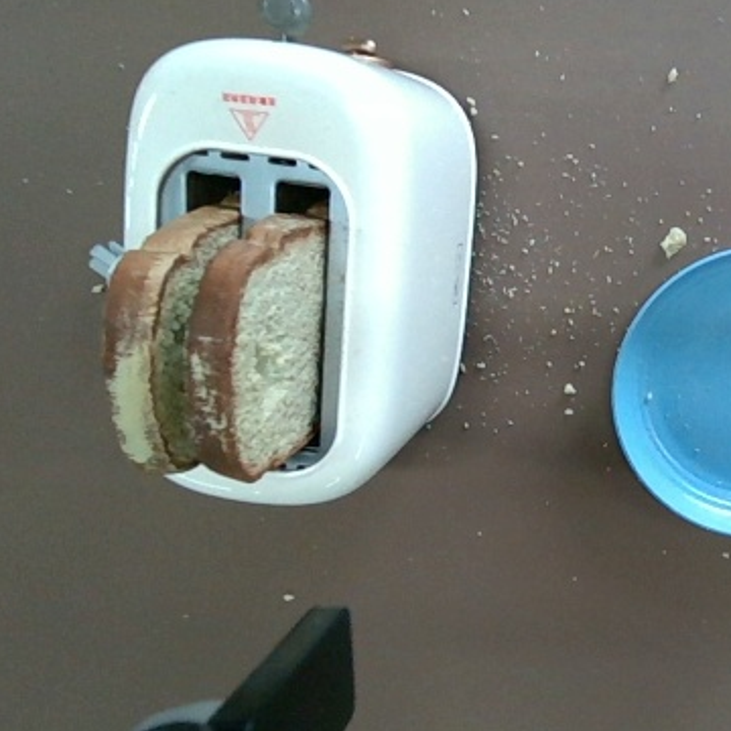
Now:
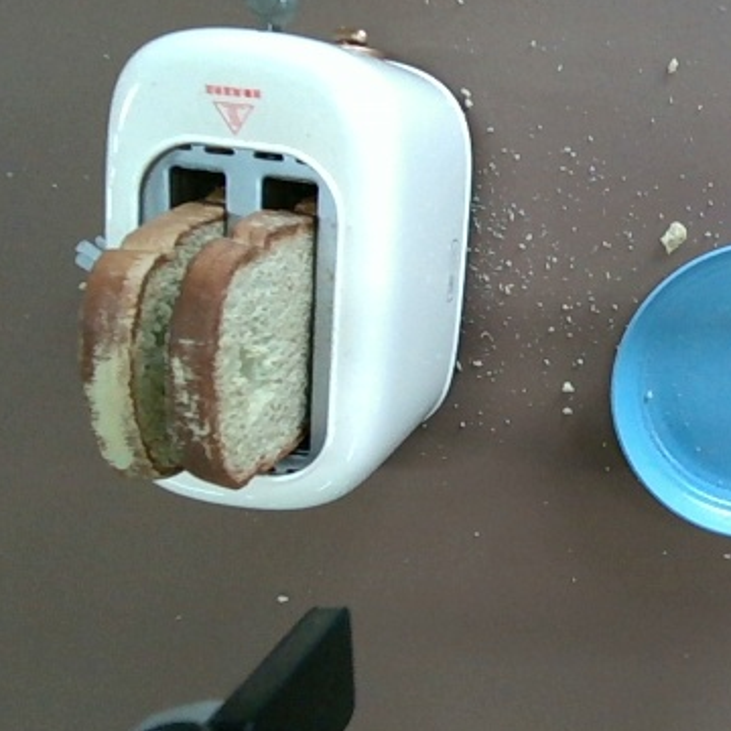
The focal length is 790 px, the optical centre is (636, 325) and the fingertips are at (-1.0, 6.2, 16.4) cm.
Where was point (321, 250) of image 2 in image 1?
[333, 253]
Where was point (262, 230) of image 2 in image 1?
[277, 232]
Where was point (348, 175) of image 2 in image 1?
[358, 180]
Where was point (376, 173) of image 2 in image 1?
[385, 178]
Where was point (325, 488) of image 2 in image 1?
[334, 484]
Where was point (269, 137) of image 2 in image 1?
[282, 143]
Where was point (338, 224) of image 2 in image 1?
[348, 227]
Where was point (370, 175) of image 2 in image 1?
[379, 180]
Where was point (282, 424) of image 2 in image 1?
[294, 421]
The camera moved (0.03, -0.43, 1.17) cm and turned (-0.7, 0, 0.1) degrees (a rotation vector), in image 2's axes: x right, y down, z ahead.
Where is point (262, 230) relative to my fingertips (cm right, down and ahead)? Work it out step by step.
Same point in image 1: (277, 232)
Lens distortion: small
With the camera's turn undone = (277, 232) rotated by (0.7, 0, -0.1) degrees = (276, 223)
Shift in x = 276 − 262 = 14 px
Pixels from centre = 276 − 636 = -360 px
Depth = (focal length × move right − pixels from centre × move ahead) / shift = (790 × 0.03 − (-360) × 1.17) / 14 = (23.7 − (-421.2)) / 14 = 444.9 / 14 = 31.8 cm
Right of the camera ≈ -15.2 cm
Down from the camera ≈ -3.9 cm
Offset = (right, down, depth) − fingertips = (-15.2, -3.9, 31.8) − (-1.0, 6.2, 16.4) = (-14.2, -10.1, 15.4) cm
Between the fingers? no
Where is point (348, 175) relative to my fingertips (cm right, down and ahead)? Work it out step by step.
Same point in image 1: (358, 180)
Lens distortion: small
With the camera's turn undone = (358, 180) rotated by (0.7, 0, -0.1) degrees = (357, 170)
Shift in x = 357 − 348 = 9 px, too small to triangulate
Estimated depth ≈ 34.0 cm
Right of the camera = (x − centre x) × depth / focal length = (348 − 636) × 34.0 / 790 = -12.4 cm
Down from the camera = (y − centre y) × depth / focal length = (175 − 325) × 34.0 / 790 = -6.5 cm
Offset = (right, down, depth) − fingertips = (-12.4, -6.5, 34.0) − (-1.0, 6.2, 16.4) = (-11.4, -12.7, 17.6) cm
Between the fingers? no
